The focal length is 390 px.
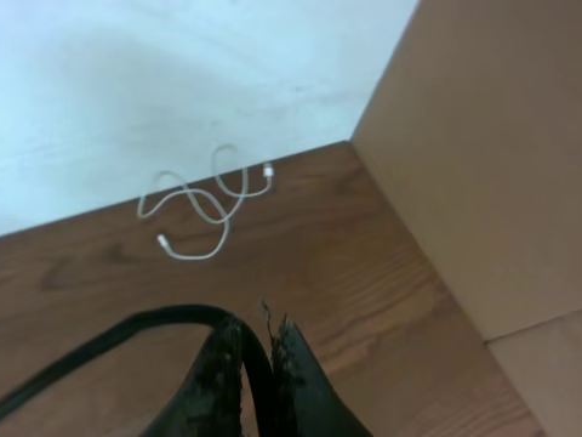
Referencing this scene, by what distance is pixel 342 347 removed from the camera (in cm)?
56.3

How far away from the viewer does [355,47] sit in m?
0.549

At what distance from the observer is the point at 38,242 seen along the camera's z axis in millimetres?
532

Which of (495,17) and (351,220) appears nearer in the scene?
(495,17)

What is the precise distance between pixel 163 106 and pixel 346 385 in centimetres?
43.4

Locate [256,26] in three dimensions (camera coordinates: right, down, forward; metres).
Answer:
(-0.039, -0.216, 0.438)

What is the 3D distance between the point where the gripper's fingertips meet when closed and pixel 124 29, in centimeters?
37.8

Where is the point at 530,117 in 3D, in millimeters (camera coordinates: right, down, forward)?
(260, -111, 453)

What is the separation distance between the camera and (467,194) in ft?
1.844

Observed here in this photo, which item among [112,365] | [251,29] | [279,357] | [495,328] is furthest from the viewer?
[495,328]

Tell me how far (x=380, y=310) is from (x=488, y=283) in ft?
0.500

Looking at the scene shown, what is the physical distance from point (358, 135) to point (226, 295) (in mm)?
382

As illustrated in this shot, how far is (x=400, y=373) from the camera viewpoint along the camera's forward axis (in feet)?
1.853

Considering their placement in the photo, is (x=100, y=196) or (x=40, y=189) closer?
(x=40, y=189)

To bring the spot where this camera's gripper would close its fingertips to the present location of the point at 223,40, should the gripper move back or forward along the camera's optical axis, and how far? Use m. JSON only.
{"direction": "forward", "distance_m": 0.337}

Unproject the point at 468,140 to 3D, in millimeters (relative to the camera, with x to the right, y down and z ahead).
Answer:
(229, -102, 533)

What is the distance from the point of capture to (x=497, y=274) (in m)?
0.560

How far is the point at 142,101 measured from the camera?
0.448 metres

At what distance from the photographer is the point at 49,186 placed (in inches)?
19.21

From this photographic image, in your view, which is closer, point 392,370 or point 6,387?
point 6,387

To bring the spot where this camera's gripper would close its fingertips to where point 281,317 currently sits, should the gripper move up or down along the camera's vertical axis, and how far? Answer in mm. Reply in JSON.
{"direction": "down", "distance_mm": 107}

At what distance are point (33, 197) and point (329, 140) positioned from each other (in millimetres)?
488

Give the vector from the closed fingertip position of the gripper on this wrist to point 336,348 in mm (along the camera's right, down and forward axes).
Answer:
(72, 148, 465)

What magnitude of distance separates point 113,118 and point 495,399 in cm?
63.3

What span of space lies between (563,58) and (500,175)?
144mm

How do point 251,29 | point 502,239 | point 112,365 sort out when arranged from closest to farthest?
point 251,29 → point 112,365 → point 502,239

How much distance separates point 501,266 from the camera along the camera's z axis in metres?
0.550
